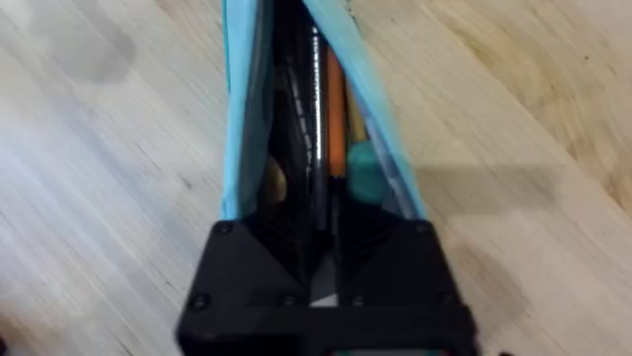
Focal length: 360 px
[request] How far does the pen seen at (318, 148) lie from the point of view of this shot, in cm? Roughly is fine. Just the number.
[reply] 23
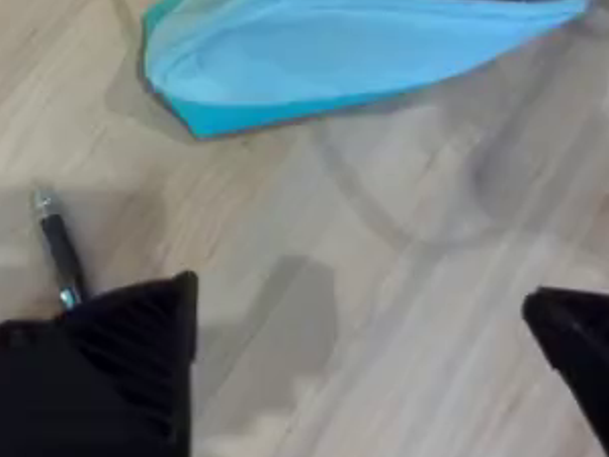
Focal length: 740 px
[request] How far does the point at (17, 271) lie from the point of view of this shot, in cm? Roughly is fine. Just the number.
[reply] 36
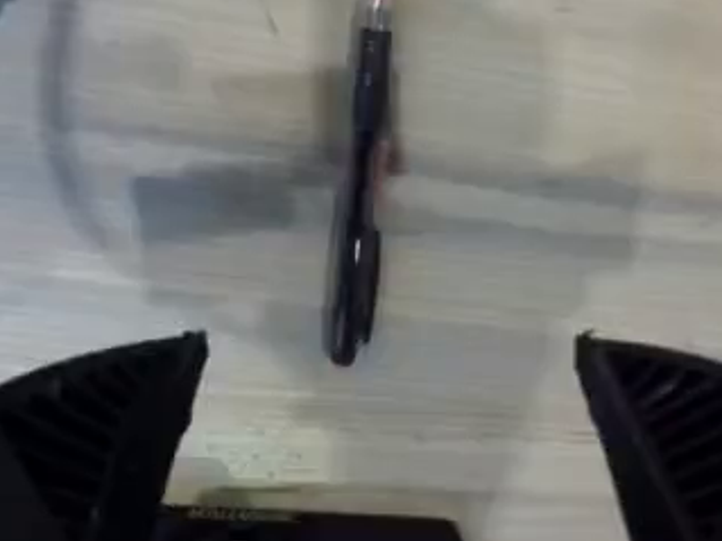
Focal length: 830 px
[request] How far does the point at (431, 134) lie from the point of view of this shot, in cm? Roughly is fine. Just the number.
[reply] 30
